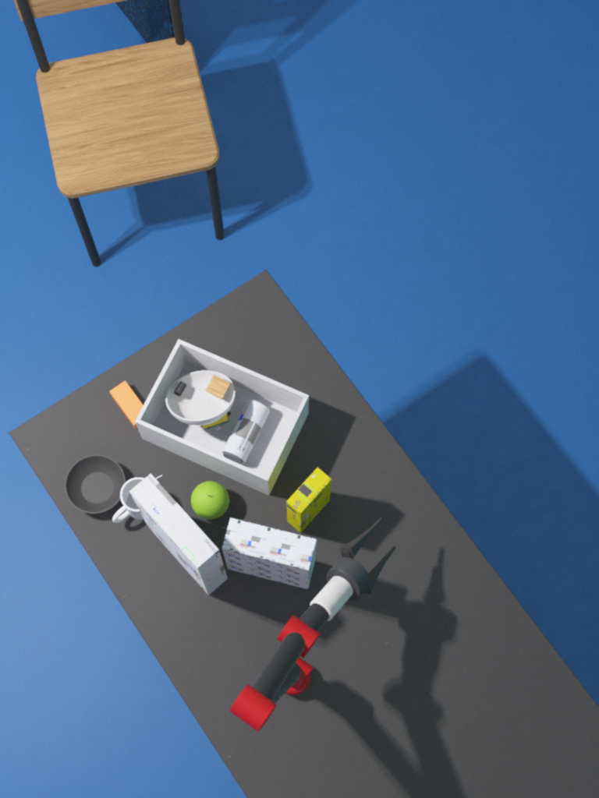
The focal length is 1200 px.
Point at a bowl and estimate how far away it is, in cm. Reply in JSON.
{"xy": [94, 484], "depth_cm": 254.4}
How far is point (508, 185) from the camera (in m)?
3.716
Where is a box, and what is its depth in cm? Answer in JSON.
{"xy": [179, 534], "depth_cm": 221.9}
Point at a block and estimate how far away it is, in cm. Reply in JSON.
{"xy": [127, 401], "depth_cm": 257.9}
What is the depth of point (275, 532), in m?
2.304
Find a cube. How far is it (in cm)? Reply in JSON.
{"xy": [217, 386], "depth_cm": 249.5}
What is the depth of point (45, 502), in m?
3.388
